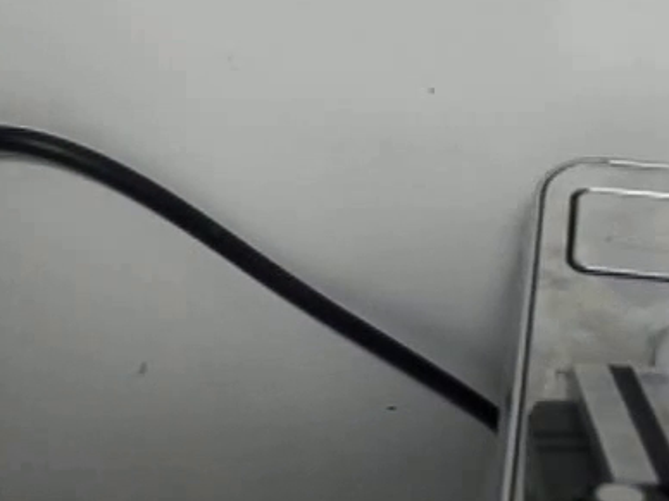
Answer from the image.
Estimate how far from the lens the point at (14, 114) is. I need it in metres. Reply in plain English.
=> The z-distance from the camera to the point at (14, 114) is 0.314 metres.
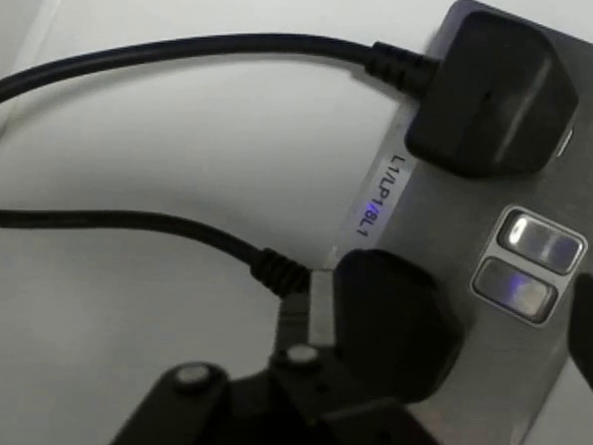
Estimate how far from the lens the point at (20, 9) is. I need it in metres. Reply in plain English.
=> The z-distance from the camera to the point at (20, 9) is 0.284 metres.
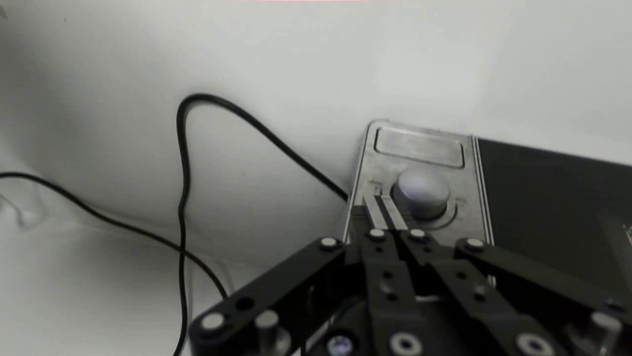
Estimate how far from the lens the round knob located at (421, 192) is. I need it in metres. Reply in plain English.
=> The z-distance from the camera to the round knob located at (421, 192) is 0.191 metres.
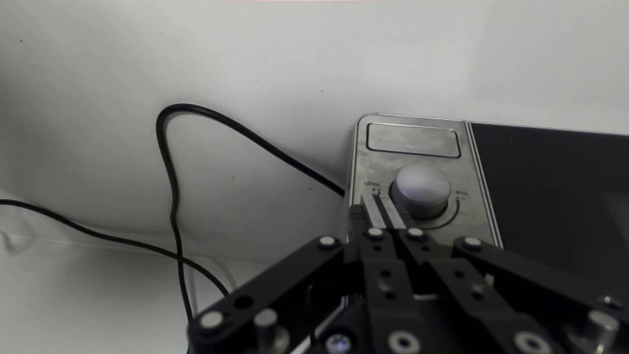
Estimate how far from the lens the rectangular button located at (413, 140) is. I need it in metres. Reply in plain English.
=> The z-distance from the camera to the rectangular button located at (413, 140) is 0.225 metres.
